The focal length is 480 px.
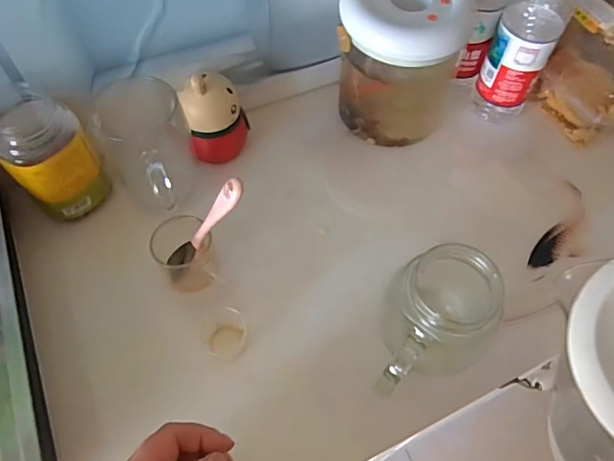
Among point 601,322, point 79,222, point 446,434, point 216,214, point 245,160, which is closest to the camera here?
point 601,322

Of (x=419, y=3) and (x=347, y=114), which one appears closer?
(x=419, y=3)

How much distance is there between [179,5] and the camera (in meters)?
0.45

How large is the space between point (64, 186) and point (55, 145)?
1.71 inches

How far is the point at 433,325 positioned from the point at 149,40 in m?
0.36

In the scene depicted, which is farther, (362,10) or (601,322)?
(362,10)

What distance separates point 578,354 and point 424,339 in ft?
0.44

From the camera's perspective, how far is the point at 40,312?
1.750 feet

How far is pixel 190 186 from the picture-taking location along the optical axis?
0.52 meters

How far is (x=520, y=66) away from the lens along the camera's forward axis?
1.646ft

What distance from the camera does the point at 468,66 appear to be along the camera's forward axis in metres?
0.56

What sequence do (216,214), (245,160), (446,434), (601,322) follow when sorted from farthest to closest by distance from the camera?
(446,434)
(245,160)
(216,214)
(601,322)

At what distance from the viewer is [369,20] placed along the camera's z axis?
18.17 inches

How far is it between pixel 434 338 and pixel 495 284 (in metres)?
0.06

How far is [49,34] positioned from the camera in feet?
1.38

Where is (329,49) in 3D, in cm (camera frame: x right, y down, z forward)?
(2.6, -21.2, 56.7)

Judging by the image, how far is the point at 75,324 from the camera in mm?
535

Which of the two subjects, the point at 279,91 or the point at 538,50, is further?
the point at 279,91

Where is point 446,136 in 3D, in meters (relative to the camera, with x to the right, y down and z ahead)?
(0.188, -0.127, 0.646)

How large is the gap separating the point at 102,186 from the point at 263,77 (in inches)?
8.36

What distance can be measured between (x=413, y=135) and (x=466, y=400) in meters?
0.31

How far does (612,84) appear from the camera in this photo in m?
0.57

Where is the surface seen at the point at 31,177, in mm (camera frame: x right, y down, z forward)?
(-246, -47, 445)
